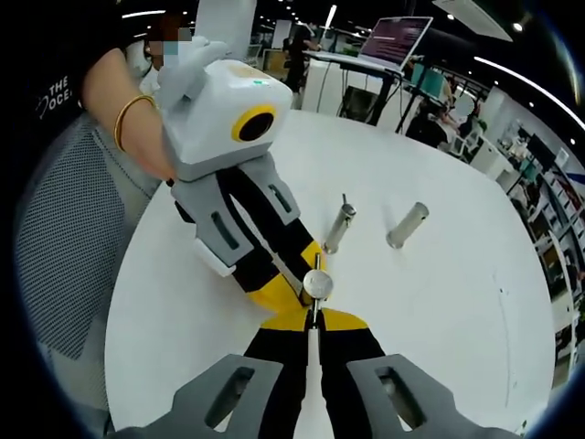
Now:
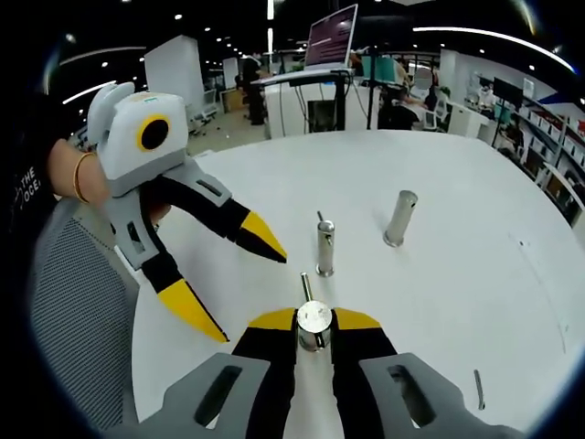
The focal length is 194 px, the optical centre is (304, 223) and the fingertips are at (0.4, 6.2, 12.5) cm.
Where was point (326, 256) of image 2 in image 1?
[336, 235]
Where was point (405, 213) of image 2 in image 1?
[414, 222]
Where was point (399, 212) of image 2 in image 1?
[408, 220]
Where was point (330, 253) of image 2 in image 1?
[340, 234]
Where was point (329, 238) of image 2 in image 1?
[348, 220]
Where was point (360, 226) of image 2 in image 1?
[370, 219]
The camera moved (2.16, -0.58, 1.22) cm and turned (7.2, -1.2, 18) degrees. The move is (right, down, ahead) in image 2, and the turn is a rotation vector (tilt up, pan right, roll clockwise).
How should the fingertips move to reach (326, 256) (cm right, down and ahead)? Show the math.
Match in image 1: (336, 235)
Lens distortion: small
With the camera's turn undone = (336, 235) rotated by (-7.2, 1.2, -18) degrees = (347, 248)
Disparity in x = 347 - 326 = 21 px
Pixels from centre = 347 - 304 = 43 px
Depth = (focal length * move right - pixels from centre * move ahead) / disparity = (194 * 2.16 - 43 * 1.22) / 21 = (419.04 - 52.46) / 21 = 366.58 / 21 = 17.5 cm
Right of the camera = (x - centre x) * depth / focal length = (326 - 304) * 17.5 / 194 = 2.0 cm
Down from the camera = (y - centre y) * depth / focal length = (256 - 223) * 17.5 / 194 = 3.0 cm
Offset = (right, down, depth) - fingertips = (2.0, 3.0, 17.5) - (0.4, 6.2, 12.5) = (1.6, -3.2, 5.0) cm
If I closed now, would that point be between the fingertips? no
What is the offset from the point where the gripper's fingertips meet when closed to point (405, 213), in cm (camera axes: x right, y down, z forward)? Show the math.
Match in image 1: (414, 222)
Lens distortion: too large to triangulate
Depth by eye ≈ 17.3 cm
Right of the camera ≈ 9.9 cm
Down from the camera ≈ -1.0 cm
Offset = (right, down, depth) - fingertips = (9.9, -1.0, 17.3) - (0.4, 6.2, 12.5) = (9.5, -7.2, 4.8) cm
If I closed now, would that point be between the fingertips? no
